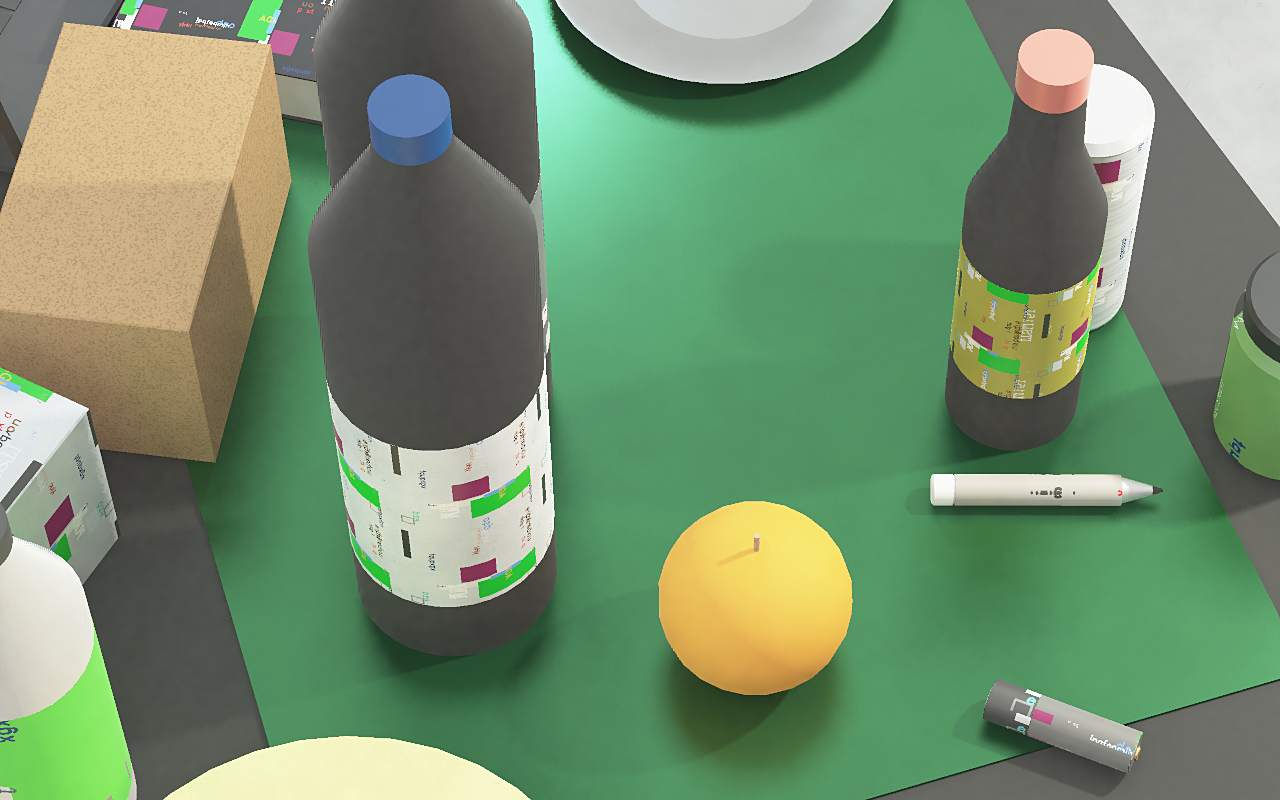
1. Distance of the box at (143, 231) from camera < 0.6 m? Reply YES or NO.
NO.
2. Work out how far the bottle at (1029, 258) is from the camera's viewpoint. Answer in a sentence.
From where the picture was taken, the bottle at (1029, 258) is about 1.39 m away.
3. How far is pixel (911, 700) to the box at (143, 231)? Answer in a sentence.
Measured point to point, pixel (911, 700) and the box at (143, 231) are 0.39 m apart.
4. Give me the range from the camera to pixel (298, 198). Answer in a sentence.
Seen from the camera, pixel (298, 198) lies at a depth of 1.59 m.
